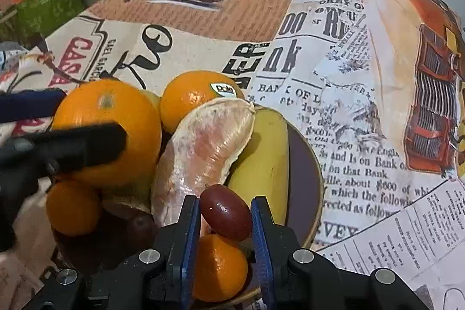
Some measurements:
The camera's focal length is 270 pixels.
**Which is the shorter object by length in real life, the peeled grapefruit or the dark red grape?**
dark red grape

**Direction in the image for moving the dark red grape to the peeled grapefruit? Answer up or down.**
up

